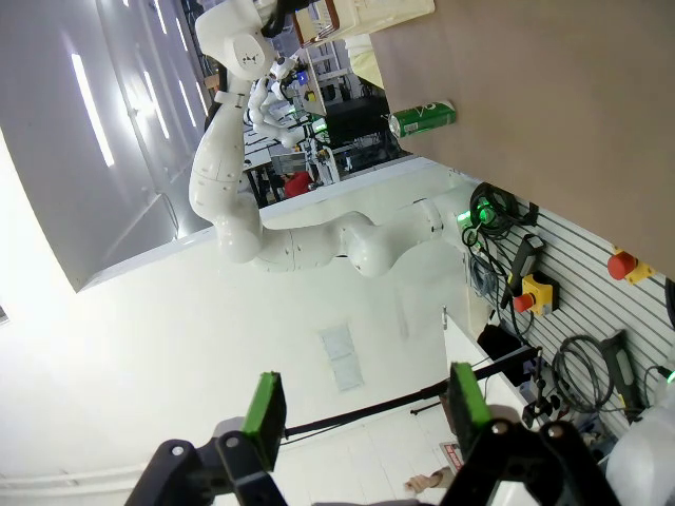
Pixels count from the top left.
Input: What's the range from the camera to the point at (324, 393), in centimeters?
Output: The camera is 239.5 centimeters from the point at (324, 393).
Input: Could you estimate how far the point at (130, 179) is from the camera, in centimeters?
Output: 299.0 centimeters.
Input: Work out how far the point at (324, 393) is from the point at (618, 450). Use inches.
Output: 87.1 inches or so.
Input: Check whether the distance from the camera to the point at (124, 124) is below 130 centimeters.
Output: Nope
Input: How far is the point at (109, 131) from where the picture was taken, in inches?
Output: That's 107.4 inches.
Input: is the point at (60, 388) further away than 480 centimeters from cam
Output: Nope
